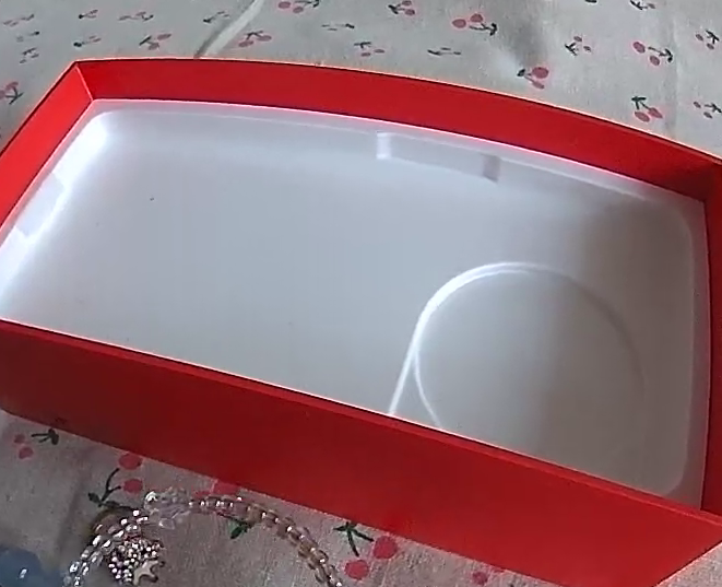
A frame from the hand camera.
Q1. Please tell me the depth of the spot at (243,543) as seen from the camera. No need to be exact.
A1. The depth is 15 cm.

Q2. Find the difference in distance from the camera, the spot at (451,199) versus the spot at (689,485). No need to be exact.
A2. By about 5 cm.

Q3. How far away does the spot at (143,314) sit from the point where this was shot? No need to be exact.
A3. About 15 cm.

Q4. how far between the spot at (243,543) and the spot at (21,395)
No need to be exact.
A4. My estimate is 7 cm.

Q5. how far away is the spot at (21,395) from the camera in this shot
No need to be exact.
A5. Roughly 15 cm.

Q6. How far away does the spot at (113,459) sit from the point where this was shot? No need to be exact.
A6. Roughly 16 cm from the viewpoint.

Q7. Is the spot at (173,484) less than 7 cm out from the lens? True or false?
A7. false

